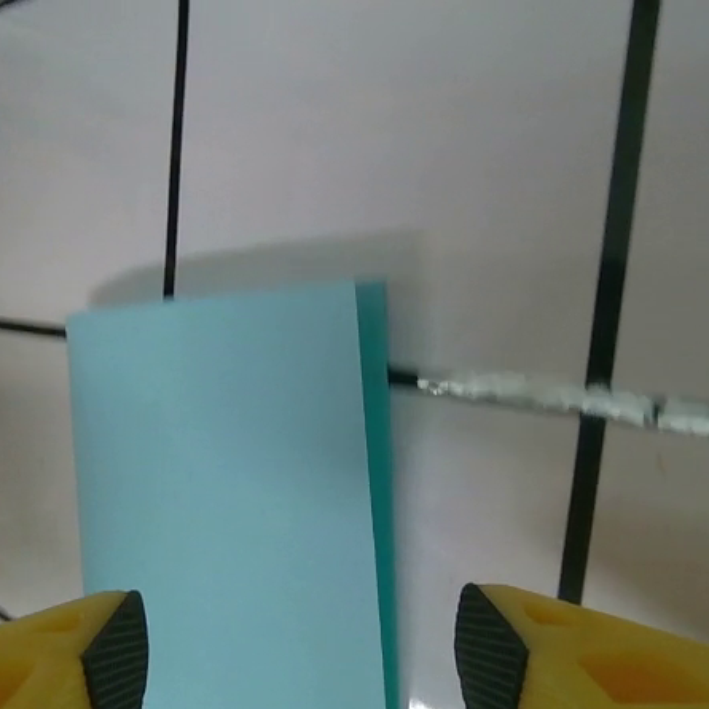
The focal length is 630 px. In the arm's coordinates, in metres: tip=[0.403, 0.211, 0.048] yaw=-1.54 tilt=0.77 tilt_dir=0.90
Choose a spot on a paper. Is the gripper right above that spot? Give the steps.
Paper: at (230, 493)
Spot straight below the gripper: (409, 566)
Error right in the image ≈ -0.044 m
Error up in the image ≈ 0.011 m
Image right, in the arm's axes = (cos(yaw), sin(yaw)) = (cos(-1.54), sin(-1.54)) = (0.031, -1.000)
Image up, in the arm's axes = (-sin(yaw), cos(yaw)) = (1.000, 0.031)
Move = error right × image right + error up × image up = -0.044 × (0.031, -1.000) + 0.011 × (1.000, 0.031) = (0.010, 0.044) m
Goal = tip + move = (0.403, 0.211) + (0.010, 0.044) = (0.413, 0.255) m
Distance to move = √(0.010² + 0.044²) = 0.045 m
Lined up (within 0.02 m)? 0.045 ≥ 0.02, so no
